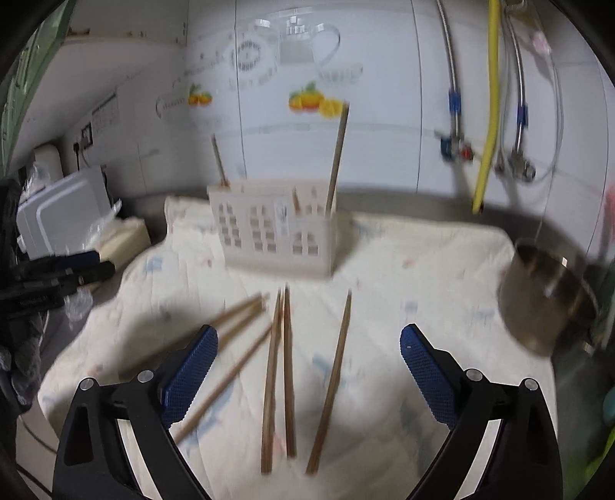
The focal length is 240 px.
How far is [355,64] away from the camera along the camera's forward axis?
11.22 inches

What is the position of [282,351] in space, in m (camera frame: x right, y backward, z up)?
(-0.028, -0.253, -0.101)

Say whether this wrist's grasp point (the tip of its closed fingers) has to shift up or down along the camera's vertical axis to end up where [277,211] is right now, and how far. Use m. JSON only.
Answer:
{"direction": "up", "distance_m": 0.103}

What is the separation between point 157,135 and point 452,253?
2.267 ft

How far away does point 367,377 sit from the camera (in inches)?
8.55

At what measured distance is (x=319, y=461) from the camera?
0.478 feet

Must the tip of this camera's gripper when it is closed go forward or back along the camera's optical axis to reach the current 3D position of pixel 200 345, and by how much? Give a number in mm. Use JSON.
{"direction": "back", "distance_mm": 41}

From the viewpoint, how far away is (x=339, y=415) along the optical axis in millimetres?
184

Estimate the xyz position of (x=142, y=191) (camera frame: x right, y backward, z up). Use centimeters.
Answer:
(-46.0, -52.4, 19.6)

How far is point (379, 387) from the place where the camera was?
20.5 cm

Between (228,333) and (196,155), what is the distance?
0.39 m

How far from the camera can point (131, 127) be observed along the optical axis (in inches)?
16.52

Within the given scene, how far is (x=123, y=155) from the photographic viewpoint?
47.1 centimetres

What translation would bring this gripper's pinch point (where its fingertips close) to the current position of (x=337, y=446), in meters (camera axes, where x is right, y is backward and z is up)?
(0.025, -0.028, -0.123)

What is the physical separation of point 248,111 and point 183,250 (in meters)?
0.31

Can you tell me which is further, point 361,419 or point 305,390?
point 305,390

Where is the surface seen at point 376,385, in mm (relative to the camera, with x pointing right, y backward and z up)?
(70, -208, -124)

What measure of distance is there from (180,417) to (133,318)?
0.32m

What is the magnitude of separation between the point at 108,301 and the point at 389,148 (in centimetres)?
59.6

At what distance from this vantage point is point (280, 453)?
153mm

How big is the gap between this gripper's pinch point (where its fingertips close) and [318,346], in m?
0.14

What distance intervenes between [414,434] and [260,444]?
0.454 ft

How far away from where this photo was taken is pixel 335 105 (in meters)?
0.34

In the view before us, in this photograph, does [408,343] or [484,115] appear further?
[484,115]

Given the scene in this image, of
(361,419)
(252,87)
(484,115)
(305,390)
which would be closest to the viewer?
(361,419)

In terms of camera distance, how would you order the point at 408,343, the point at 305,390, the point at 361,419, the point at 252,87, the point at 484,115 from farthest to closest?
1. the point at 252,87
2. the point at 484,115
3. the point at 305,390
4. the point at 361,419
5. the point at 408,343

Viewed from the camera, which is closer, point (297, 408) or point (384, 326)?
point (297, 408)
